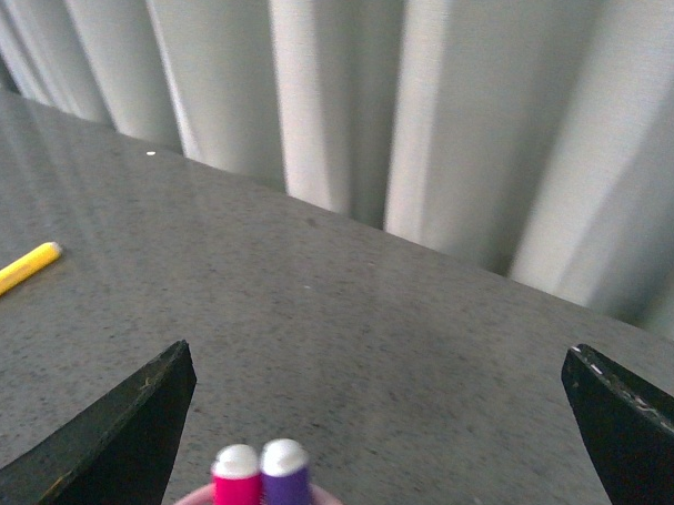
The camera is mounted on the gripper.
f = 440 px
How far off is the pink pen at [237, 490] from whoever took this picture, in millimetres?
137 mm
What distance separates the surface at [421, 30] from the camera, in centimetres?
28.5 cm
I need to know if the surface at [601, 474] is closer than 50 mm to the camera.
no
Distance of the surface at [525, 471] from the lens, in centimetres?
25.2 cm
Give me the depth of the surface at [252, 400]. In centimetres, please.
28.8 cm
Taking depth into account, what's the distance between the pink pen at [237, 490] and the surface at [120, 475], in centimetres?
7.6 cm
